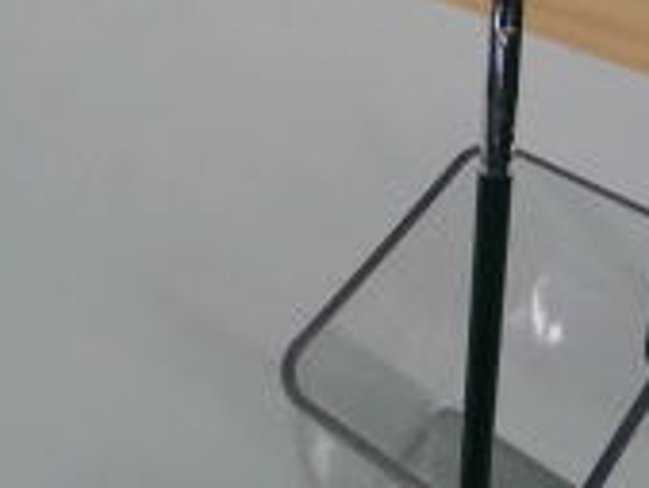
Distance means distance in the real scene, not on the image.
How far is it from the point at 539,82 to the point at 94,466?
0.653 feet

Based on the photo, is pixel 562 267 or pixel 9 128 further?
pixel 9 128

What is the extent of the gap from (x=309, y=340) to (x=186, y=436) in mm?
113

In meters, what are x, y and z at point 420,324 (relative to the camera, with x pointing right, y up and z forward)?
(0.018, -0.015, 0.167)

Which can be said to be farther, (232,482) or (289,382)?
(232,482)

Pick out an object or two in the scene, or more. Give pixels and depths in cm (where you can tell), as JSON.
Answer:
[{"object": "clear plastic box", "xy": [401, 486]}, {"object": "thin dark brush", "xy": [493, 240], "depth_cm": 14.9}]

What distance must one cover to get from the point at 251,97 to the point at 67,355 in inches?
4.65

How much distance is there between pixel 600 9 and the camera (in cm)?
35.9

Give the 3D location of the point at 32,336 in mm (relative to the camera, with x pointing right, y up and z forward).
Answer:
(-89, -28, 248)

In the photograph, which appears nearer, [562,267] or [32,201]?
[562,267]

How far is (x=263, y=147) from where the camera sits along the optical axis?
29.1 cm

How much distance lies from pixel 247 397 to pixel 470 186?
0.357ft

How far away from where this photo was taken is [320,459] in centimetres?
13.4

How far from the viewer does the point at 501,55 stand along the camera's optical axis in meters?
0.137

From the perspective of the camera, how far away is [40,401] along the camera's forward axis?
23.6 centimetres

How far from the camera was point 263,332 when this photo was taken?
0.248m

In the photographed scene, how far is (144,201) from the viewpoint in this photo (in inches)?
10.96

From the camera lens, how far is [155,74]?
0.315m
